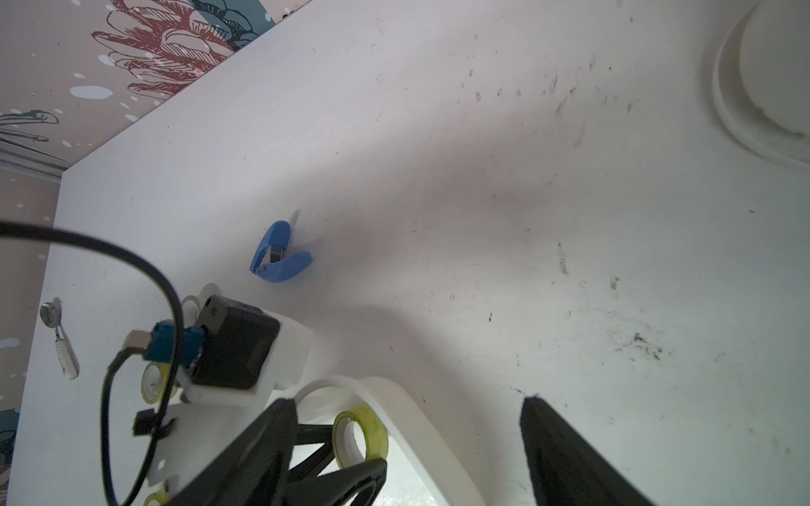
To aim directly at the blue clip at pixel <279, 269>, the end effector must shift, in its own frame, down.
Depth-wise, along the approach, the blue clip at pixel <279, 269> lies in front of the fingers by 18 cm.
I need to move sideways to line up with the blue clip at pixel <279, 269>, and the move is 12 cm to the left.
